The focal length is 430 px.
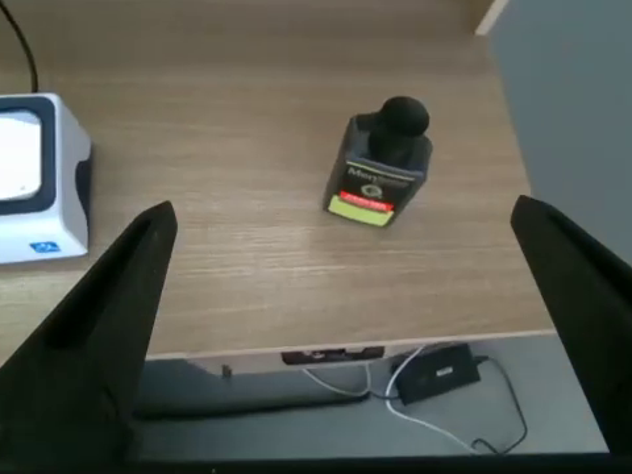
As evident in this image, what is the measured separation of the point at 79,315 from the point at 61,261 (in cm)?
31.0

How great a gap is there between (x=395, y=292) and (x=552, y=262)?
0.283 m

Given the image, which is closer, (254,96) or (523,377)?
(254,96)

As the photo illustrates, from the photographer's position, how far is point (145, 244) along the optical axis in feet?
0.324

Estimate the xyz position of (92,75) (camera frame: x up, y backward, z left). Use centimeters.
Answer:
(15.7, -41.2, 21.8)

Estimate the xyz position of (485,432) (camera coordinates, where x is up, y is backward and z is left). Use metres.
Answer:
(-0.488, -1.075, -0.421)

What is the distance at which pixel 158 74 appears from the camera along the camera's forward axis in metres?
0.423

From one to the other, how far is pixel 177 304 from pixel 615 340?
1.046 feet

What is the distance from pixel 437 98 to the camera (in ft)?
1.532

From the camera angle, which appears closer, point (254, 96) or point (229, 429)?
point (254, 96)

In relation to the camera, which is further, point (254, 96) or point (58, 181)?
point (254, 96)

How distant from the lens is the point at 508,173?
17.70 inches

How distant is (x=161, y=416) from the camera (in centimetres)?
95.3

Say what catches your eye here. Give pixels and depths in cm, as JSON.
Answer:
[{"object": "white barcode scanner", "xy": [0, 171], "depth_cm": 30.0}, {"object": "small black bottle", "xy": [379, 171], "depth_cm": 30.8}]

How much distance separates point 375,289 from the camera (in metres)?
0.380

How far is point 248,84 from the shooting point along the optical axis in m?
0.434

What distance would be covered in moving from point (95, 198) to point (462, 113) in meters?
0.377

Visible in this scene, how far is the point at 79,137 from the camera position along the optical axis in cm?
35.2
